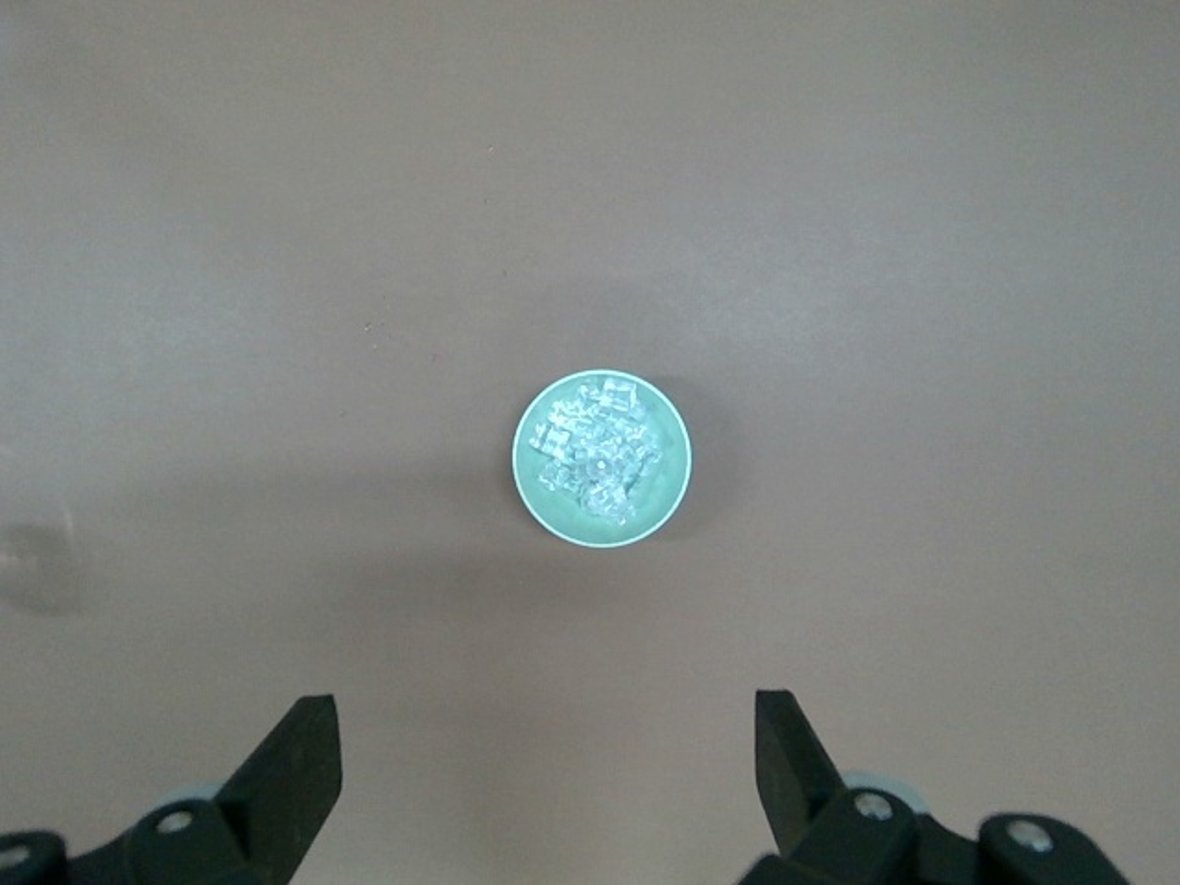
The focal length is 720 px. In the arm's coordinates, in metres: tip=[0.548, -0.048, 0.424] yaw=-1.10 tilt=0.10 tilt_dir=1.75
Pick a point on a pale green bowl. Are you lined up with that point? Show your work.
Pale green bowl: pixel (657, 496)
Going straight down, the gripper lands at: (625, 477)
Offset right in the image ≈ 0.025 m
Offset up in the image ≈ -0.015 m
Image right, in the arm's axes = (cos(yaw), sin(yaw)) = (cos(-1.10), sin(-1.10)) = (0.454, -0.891)
Image up, in the arm's axes = (-sin(yaw), cos(yaw)) = (0.891, 0.454)
Move = offset right * image right + offset up * image up = 0.025 * (0.454, -0.891) + (-0.015) * (0.891, 0.454) = (-0.002, -0.029) m
New position = tip + move = (0.548, -0.048) + (-0.002, -0.029) = (0.546, -0.077) m
Distance to move = sqrt((-0.002)^2 + (-0.029)^2) = 0.029 m
Lined up (within 0.02 m)? 0.029 >= 0.02, so no
